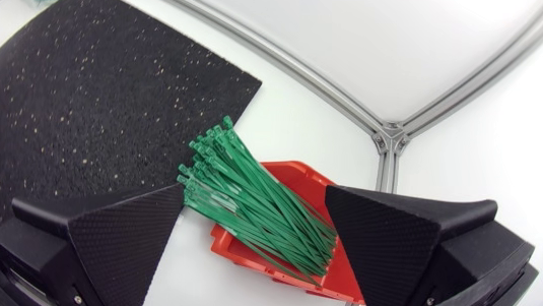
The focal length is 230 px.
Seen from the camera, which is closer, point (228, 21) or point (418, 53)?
point (418, 53)

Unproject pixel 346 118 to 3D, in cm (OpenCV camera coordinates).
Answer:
(19.2, -8.5, 56.3)

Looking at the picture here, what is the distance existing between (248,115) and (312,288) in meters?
0.32

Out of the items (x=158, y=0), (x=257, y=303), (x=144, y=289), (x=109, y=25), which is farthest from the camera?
(x=158, y=0)

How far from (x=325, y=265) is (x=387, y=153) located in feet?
1.08

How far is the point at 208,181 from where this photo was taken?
0.28 meters

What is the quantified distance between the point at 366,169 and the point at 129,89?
53.6cm

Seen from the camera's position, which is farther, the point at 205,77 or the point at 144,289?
the point at 205,77

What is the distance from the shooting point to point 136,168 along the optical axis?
30.2 cm

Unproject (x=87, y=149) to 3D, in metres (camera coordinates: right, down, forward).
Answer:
(-0.279, 0.003, 0.272)

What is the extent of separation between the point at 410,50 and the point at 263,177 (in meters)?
0.41

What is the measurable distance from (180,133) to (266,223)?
0.637 ft

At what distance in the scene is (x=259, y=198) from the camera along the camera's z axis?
304mm

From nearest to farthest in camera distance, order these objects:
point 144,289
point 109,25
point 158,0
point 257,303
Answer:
point 144,289
point 257,303
point 109,25
point 158,0

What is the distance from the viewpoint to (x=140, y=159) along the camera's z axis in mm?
310

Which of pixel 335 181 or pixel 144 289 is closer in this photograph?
pixel 144 289

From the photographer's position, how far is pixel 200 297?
0.28 meters

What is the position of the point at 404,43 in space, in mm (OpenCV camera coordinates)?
(287, -222, 390)

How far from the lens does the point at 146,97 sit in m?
0.34

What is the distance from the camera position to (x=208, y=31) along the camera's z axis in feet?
1.57

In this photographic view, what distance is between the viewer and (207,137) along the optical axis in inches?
11.36

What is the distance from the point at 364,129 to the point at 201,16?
1.662 feet

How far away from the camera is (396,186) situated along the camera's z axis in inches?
19.50
